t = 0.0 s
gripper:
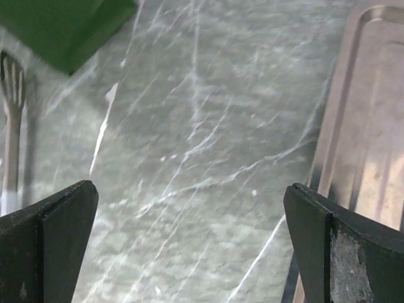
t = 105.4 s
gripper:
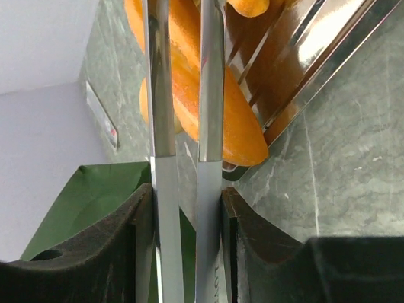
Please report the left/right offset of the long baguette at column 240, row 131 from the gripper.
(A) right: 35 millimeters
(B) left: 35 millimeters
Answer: A
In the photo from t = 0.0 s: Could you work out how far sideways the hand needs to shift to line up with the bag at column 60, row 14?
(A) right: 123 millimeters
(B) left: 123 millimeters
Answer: B
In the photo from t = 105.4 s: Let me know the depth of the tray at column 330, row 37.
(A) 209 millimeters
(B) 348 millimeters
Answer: A
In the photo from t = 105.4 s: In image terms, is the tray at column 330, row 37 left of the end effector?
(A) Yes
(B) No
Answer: B
